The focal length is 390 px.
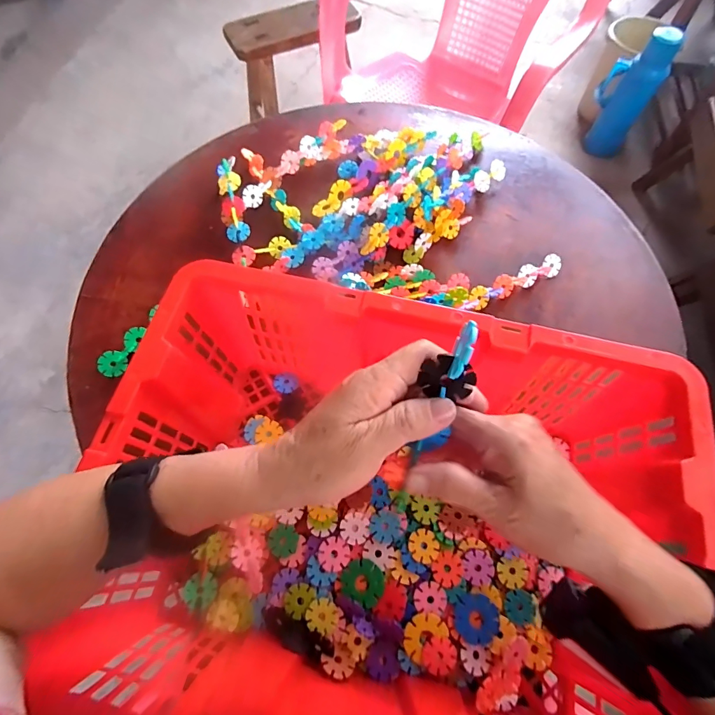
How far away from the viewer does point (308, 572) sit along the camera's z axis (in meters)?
0.39

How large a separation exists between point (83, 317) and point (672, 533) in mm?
671

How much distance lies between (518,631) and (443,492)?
275 mm

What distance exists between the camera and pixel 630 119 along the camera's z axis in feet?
4.12

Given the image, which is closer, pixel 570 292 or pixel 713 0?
pixel 570 292

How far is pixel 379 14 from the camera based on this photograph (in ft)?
5.43

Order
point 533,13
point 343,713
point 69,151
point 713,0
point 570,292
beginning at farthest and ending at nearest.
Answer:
1. point 713,0
2. point 69,151
3. point 533,13
4. point 570,292
5. point 343,713

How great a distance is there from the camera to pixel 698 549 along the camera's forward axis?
0.29 metres

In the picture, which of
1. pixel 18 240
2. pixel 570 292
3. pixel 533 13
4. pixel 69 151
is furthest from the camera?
pixel 69 151

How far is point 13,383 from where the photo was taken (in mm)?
1032

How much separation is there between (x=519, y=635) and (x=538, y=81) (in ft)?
2.80

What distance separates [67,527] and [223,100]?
1675 mm

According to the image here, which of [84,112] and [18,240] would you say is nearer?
[18,240]

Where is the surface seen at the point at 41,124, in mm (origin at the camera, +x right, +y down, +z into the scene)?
(-1120, -825, 1394)

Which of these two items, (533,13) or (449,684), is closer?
(449,684)

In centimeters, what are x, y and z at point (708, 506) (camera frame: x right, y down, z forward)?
(26.7, 11.3, 29.9)

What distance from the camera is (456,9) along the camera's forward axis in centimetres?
95.4

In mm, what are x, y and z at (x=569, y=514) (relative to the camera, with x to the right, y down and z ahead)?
(110, 82, 204)

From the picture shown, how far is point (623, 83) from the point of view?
1.20 metres

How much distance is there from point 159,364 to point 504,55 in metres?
1.11

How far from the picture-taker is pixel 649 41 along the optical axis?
3.647ft

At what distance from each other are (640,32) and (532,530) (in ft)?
5.05

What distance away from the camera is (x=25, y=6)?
1.50 metres
